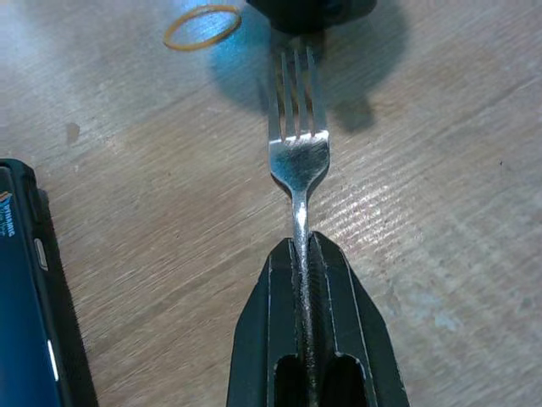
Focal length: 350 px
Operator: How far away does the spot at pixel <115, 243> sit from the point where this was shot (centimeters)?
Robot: Around 11.7 cm
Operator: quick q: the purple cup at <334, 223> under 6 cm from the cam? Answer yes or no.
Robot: Not in frame
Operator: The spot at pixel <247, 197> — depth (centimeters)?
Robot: Around 11.3 cm
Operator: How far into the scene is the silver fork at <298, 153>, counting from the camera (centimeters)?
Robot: Around 11.3 cm
